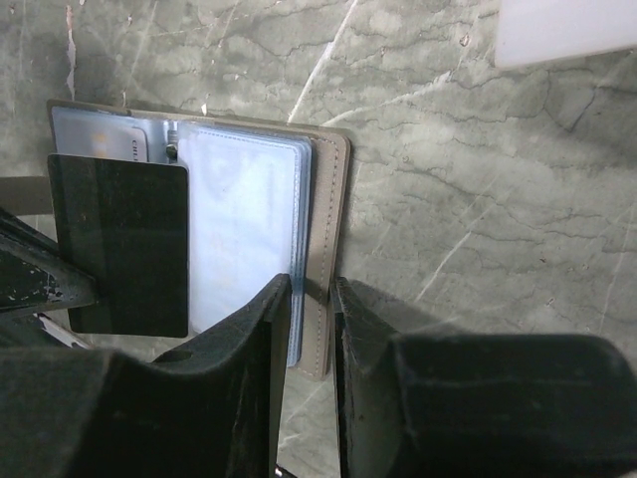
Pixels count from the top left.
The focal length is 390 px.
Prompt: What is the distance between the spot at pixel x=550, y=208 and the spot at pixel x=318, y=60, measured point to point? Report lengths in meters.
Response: 0.089 meters.

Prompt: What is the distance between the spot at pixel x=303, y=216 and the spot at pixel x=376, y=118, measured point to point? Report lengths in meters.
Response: 0.043 meters.

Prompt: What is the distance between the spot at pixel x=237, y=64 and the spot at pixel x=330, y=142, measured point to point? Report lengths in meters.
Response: 0.050 meters.

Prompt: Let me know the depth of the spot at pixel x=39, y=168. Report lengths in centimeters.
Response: 22.2 centimeters.

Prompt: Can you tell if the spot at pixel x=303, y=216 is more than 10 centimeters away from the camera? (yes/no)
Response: Yes.

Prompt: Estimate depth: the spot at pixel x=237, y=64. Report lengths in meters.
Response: 0.149 meters.

